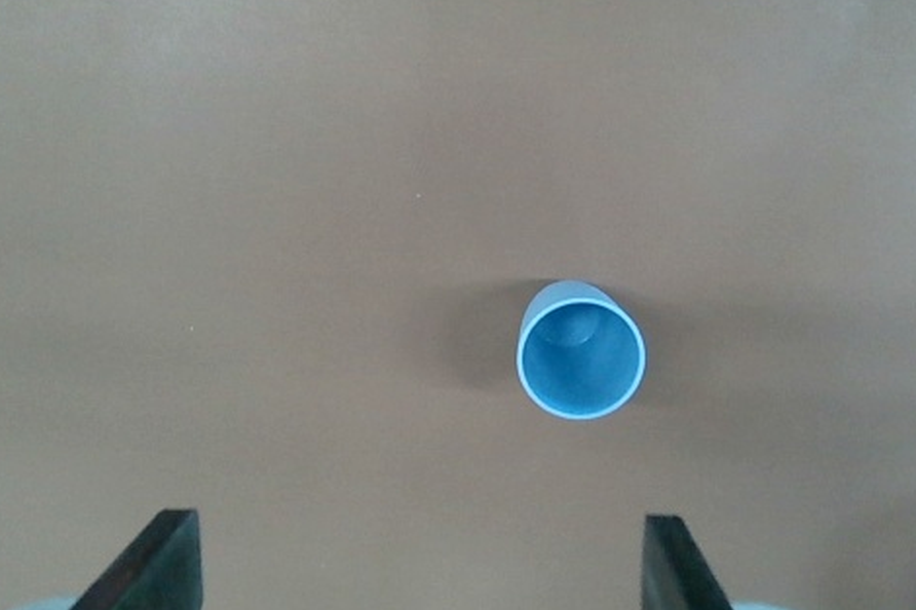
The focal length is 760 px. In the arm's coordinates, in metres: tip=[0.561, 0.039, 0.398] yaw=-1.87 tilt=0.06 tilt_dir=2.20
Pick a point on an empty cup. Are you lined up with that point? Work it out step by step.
Empty cup: pixel (581, 347)
Where the gripper would land: (477, 251)
Offset right in the image ≈ 0.077 m
Offset up in the image ≈ -0.072 m
Image right, in the arm's axes = (cos(yaw), sin(yaw)) = (cos(-1.87), sin(-1.87)) = (-0.295, -0.956)
Image up, in the arm's axes = (-sin(yaw), cos(yaw)) = (0.956, -0.295)
Move = offset right × image right + offset up × image up = 0.077 × (-0.295, -0.956) + (-0.072) × (0.956, -0.295) = (-0.092, -0.052) m
New position = tip + move = (0.561, 0.039) + (-0.092, -0.052) = (0.469, -0.013) m
Distance to move = √((-0.092)² + (-0.052)²) = 0.106 m
Lined up (within 0.02 m)? 0.106 ≥ 0.02, so no
